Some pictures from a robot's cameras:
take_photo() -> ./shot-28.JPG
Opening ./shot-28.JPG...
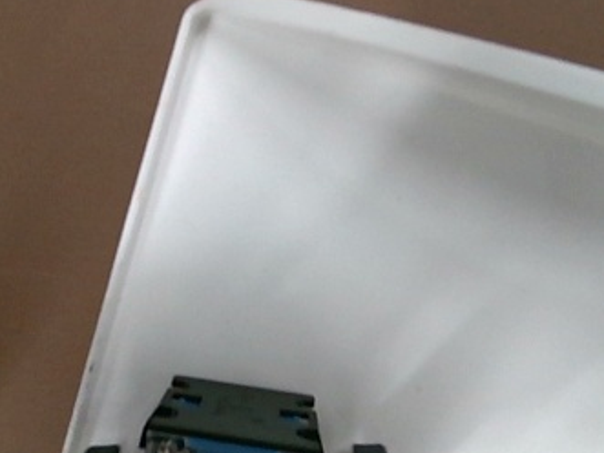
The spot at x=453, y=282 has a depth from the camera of 162mm.
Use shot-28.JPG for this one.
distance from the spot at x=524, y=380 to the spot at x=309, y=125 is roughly 79mm
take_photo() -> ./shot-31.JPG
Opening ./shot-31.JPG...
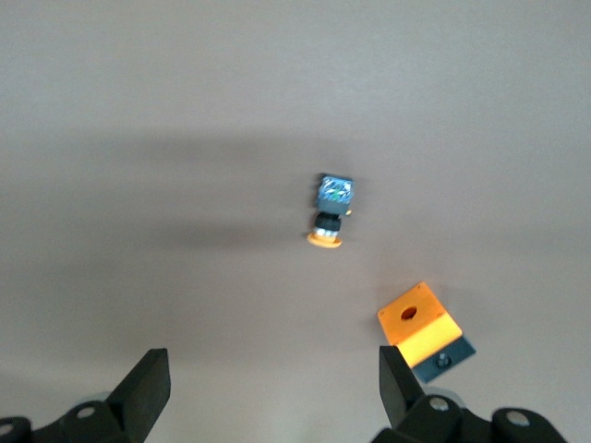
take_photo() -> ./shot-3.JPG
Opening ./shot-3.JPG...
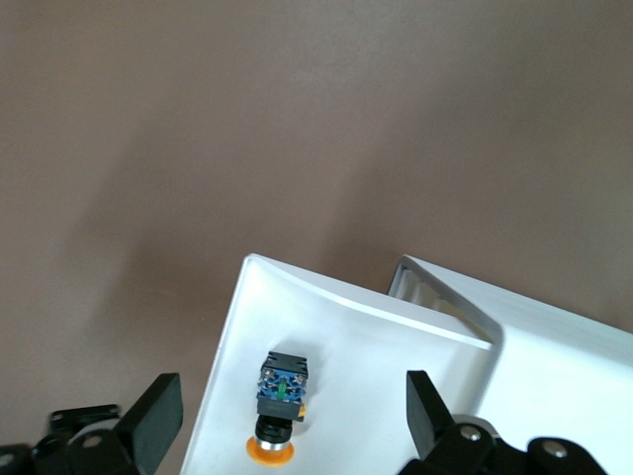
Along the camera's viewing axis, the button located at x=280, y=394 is 250mm out.
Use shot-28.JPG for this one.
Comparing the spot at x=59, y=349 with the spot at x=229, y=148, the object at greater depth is the spot at x=59, y=349.
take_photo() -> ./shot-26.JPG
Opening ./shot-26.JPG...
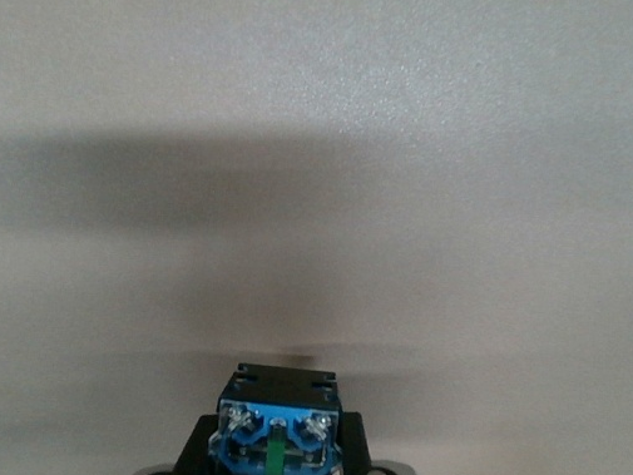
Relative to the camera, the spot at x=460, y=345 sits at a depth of 164mm.
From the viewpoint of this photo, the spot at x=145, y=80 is 140mm away.
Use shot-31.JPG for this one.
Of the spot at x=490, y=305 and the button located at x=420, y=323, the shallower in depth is the button located at x=420, y=323.
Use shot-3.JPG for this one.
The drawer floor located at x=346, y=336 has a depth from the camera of 265mm.
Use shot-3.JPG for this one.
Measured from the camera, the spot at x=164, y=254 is 502mm away.
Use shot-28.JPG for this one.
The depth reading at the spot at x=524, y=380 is 168mm.
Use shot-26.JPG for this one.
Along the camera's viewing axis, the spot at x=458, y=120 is 148mm out.
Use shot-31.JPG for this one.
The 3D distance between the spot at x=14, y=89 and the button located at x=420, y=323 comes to 493mm.
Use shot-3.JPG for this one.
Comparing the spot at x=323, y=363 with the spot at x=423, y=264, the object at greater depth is the spot at x=423, y=264.
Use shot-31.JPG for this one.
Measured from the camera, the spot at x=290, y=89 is 369mm away.
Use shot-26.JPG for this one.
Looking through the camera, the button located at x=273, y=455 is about 130mm away.
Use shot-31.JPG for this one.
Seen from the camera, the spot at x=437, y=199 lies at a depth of 406mm.
